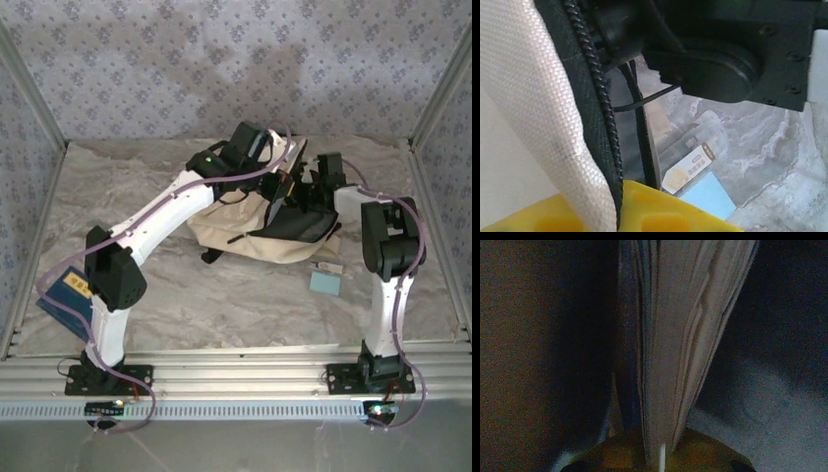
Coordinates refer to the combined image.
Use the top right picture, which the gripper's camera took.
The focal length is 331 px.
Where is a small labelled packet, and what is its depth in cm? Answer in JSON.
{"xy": [693, 164], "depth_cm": 37.0}
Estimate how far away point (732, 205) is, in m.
0.362
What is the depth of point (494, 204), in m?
0.269
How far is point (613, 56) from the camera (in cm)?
17.1
